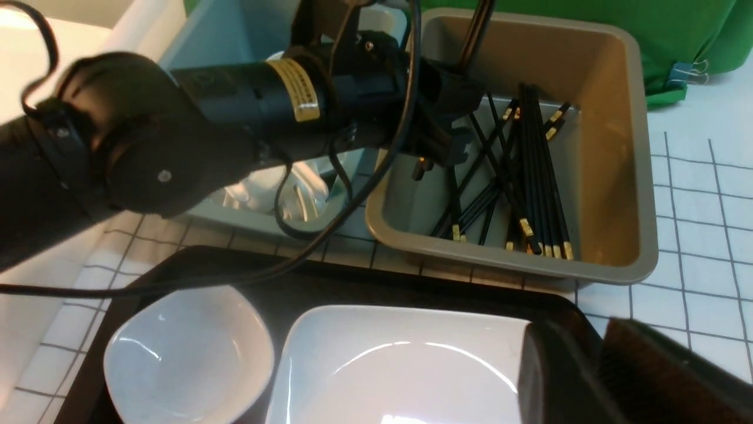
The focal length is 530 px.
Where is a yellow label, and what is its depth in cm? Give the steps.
Location: (291, 72)
Endpoints: (282, 58), (313, 120)
Span in pixels = √((313 - 282)² + (120 - 58)²) = 69 px
True span ≈ 3.8 cm
Depth = focal length · true span / span in pixels = 530 · 3.8 / 69 = 29.2 cm
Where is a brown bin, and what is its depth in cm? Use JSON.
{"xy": [571, 56], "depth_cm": 57.1}
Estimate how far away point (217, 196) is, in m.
0.506
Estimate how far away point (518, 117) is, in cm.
59.9
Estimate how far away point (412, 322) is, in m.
0.460
